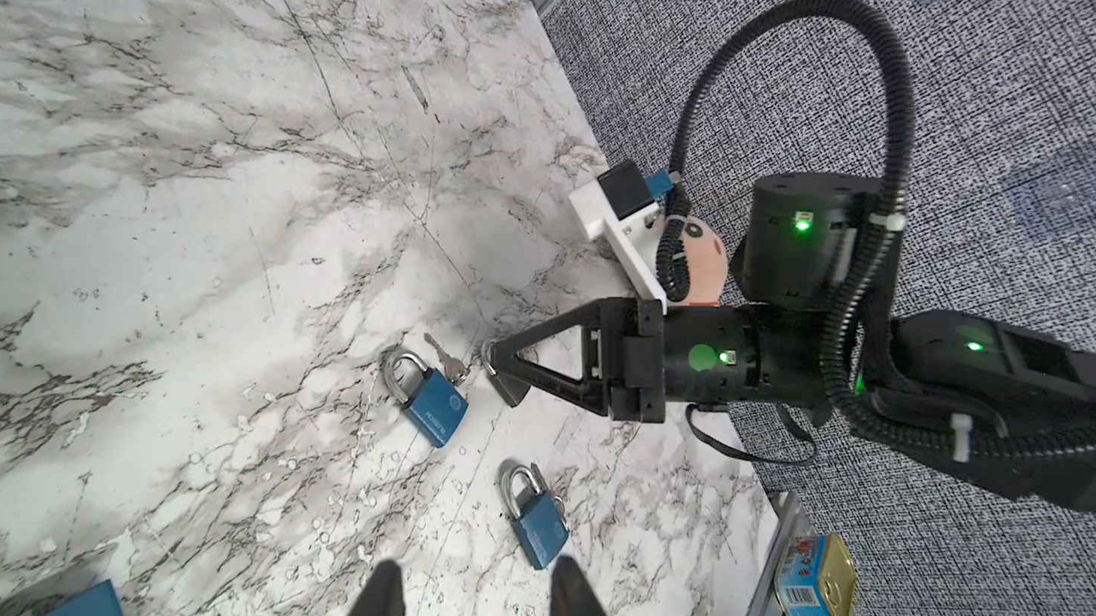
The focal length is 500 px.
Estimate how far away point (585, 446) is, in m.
0.43
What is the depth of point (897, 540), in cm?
59.6
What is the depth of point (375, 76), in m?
0.43
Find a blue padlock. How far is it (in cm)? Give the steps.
Pixel: (435, 404)
Edges: (388, 353), (455, 428)
Span in pixels = √((455 − 388)² + (428 − 353)²) = 101 px
Actual span ≈ 6.4 cm
Distance = focal length × actual span ÷ span in pixels = 500 × 6.4 ÷ 101 = 31.7 cm
